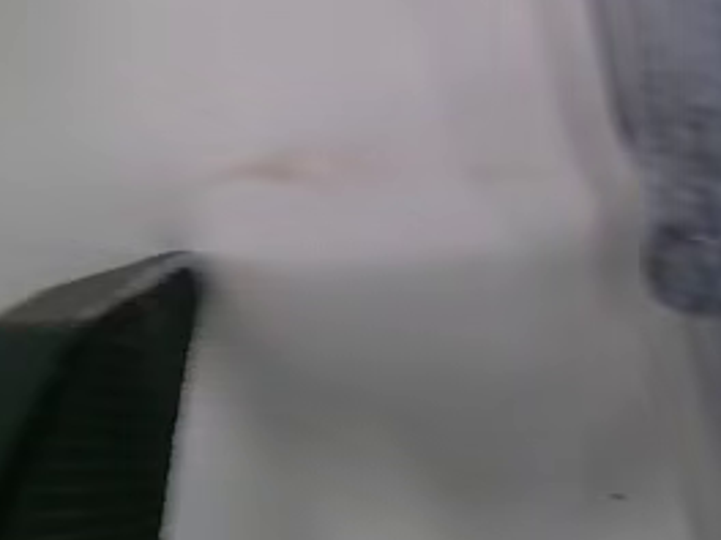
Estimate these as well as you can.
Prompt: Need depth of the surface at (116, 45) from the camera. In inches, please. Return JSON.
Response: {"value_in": 3.6}

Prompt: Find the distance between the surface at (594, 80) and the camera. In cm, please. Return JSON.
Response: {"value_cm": 8.9}

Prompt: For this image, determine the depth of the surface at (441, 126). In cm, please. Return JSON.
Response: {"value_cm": 9.3}

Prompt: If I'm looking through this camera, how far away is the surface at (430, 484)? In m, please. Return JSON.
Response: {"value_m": 0.108}

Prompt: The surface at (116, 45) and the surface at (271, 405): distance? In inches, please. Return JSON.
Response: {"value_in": 1.4}

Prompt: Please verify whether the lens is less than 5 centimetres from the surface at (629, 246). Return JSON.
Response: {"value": false}

